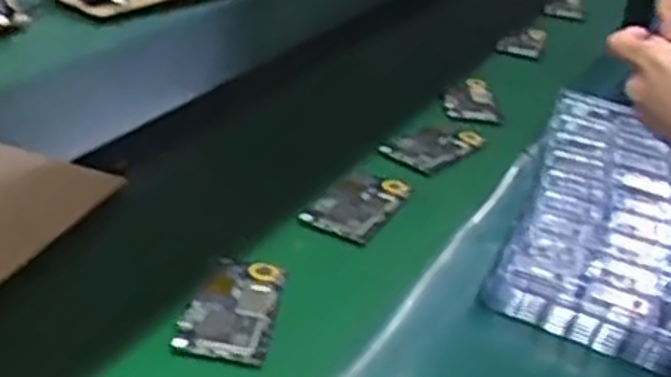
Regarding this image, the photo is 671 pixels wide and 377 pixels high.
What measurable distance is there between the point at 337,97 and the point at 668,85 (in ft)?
2.135

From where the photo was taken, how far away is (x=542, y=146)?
95.3 cm

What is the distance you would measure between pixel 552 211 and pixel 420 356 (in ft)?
0.735

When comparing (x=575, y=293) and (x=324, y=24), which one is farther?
(x=324, y=24)

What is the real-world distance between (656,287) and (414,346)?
21.8cm

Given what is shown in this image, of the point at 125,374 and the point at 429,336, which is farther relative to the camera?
the point at 429,336

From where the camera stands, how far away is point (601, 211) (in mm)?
853

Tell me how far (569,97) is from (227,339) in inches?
21.65

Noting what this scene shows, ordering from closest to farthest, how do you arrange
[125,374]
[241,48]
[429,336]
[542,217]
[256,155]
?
[125,374] → [429,336] → [542,217] → [256,155] → [241,48]

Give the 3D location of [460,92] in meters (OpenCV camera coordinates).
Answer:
(0.151, -0.115, 1.112)

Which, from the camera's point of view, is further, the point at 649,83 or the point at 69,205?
the point at 69,205

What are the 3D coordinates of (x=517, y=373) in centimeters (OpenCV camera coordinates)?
(13.8, 14.0, 70.0)

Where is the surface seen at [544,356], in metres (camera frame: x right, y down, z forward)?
(0.161, 0.130, 0.716)

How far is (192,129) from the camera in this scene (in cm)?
118.4

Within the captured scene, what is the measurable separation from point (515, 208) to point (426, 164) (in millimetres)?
116

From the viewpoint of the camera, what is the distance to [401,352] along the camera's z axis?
2.218ft

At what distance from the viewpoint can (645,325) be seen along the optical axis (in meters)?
0.710

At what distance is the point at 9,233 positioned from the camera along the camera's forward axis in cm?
70.8

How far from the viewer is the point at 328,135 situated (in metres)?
1.167

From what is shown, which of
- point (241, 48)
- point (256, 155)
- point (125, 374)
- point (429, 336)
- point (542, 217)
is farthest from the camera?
point (241, 48)

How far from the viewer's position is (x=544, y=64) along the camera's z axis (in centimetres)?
127.8

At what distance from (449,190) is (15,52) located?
56.1cm

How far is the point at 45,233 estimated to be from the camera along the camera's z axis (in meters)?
0.727
